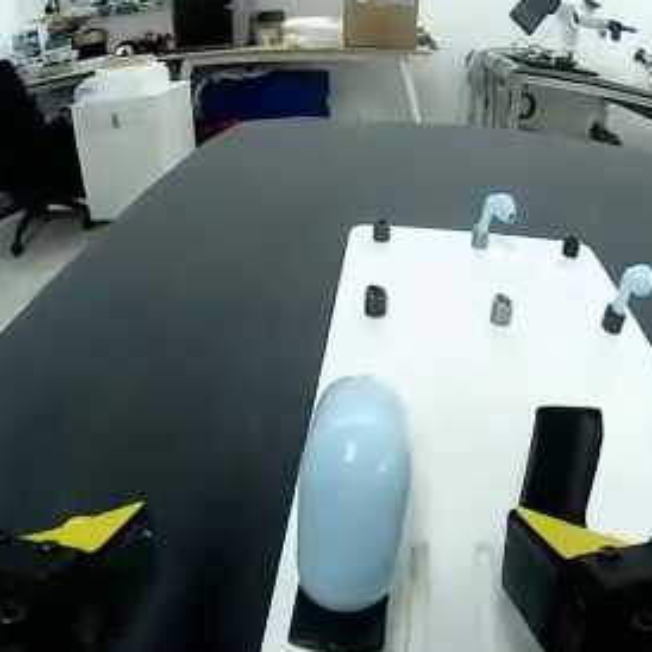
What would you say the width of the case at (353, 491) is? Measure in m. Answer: about 0.023 metres
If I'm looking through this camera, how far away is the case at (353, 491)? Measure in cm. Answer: about 9.6 centimetres
